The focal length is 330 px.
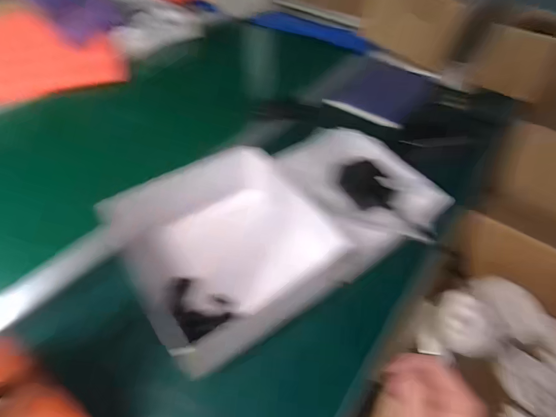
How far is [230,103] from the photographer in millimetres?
1146

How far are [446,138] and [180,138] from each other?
0.834 meters

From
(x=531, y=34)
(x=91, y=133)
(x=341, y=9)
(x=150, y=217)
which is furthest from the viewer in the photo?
(x=341, y=9)

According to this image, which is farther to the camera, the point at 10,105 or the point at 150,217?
the point at 10,105

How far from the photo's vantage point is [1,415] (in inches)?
10.93

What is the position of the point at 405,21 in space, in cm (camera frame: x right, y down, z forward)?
(29.5, -43.5, 77.4)

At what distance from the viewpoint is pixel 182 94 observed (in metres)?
1.074

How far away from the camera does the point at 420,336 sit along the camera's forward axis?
62.6cm

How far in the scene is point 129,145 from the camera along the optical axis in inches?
40.38

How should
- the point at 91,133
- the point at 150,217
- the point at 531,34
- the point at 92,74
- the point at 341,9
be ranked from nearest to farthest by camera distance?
the point at 150,217, the point at 531,34, the point at 92,74, the point at 91,133, the point at 341,9

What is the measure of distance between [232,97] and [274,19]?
0.280 metres

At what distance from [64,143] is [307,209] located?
758 mm

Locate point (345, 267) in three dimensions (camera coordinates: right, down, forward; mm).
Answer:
(86, 75, 427)

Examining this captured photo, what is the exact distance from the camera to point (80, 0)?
0.824m

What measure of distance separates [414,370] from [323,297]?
129 millimetres

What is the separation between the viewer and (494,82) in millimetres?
792

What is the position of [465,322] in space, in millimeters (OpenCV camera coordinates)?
(396, 241, 705)

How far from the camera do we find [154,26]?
928mm

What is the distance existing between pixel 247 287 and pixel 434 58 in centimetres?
67.6

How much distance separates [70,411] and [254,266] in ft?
0.771

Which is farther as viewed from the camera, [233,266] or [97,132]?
[97,132]

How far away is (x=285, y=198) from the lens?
0.458m

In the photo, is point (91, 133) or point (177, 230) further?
point (91, 133)
